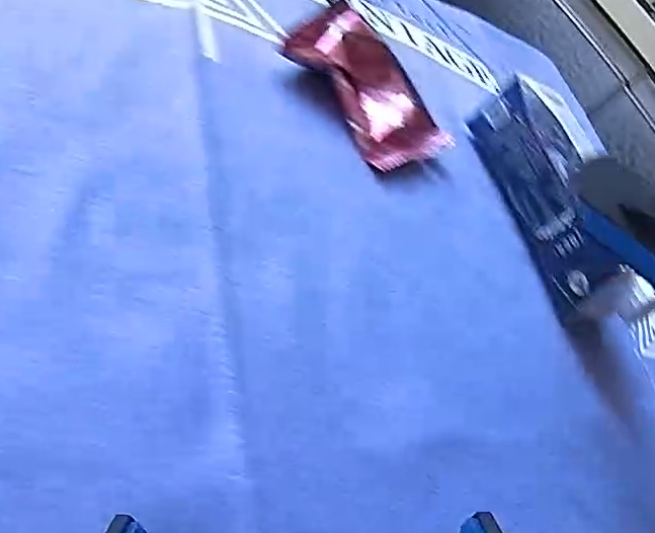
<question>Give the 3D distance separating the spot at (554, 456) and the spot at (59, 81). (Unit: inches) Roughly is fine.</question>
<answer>About 9 inches</answer>
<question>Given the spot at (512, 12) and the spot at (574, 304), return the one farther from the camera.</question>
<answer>The spot at (512, 12)</answer>
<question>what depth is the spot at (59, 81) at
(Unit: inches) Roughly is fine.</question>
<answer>About 7 inches</answer>
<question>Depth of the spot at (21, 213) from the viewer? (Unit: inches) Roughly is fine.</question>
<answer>About 6 inches</answer>
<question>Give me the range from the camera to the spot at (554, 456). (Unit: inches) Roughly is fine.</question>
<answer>About 9 inches</answer>
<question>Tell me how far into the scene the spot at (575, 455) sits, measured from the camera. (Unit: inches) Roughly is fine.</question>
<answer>About 9 inches</answer>
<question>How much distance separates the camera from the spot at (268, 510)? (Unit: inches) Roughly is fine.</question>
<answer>About 6 inches</answer>
